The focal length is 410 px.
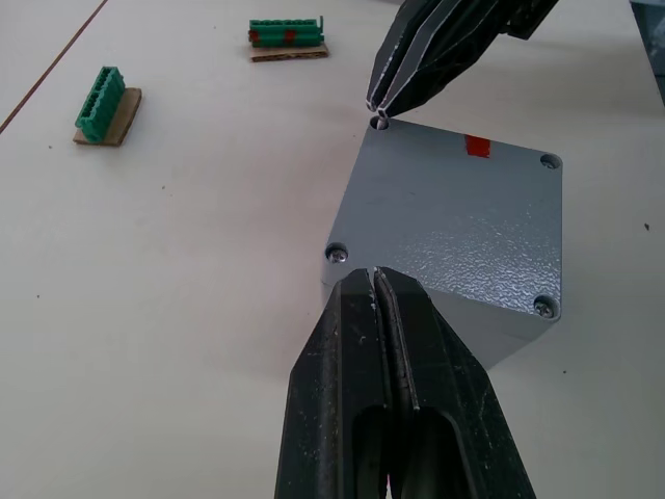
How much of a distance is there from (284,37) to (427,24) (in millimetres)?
139

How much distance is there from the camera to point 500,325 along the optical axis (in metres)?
0.13

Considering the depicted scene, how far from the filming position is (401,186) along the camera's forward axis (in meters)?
0.14

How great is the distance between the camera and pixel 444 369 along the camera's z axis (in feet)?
0.21

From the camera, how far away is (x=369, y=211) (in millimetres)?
135

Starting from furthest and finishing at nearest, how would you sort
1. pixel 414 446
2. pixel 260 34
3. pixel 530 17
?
1. pixel 260 34
2. pixel 530 17
3. pixel 414 446

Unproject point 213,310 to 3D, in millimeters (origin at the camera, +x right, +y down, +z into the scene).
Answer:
(-52, 27, 177)

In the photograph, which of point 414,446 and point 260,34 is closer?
point 414,446

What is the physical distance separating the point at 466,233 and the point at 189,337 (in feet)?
0.39

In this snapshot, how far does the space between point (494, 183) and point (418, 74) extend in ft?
0.16

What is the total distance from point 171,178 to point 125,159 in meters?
0.03

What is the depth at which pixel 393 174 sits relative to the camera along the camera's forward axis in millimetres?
143

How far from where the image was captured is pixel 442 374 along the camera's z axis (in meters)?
0.06

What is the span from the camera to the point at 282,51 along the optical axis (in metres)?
0.26

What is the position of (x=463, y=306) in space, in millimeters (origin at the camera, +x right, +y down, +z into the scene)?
(39, 18, 123)

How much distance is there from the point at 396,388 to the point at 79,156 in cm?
22.7

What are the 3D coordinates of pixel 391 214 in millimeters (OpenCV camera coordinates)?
(19, -11, 135)

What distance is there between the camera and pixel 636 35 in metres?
0.31

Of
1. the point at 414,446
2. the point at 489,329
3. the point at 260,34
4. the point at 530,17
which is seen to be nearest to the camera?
the point at 414,446

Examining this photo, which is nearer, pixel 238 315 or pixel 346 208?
pixel 346 208

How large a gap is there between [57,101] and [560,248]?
276mm

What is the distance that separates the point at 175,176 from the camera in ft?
0.70

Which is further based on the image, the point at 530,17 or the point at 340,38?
the point at 340,38
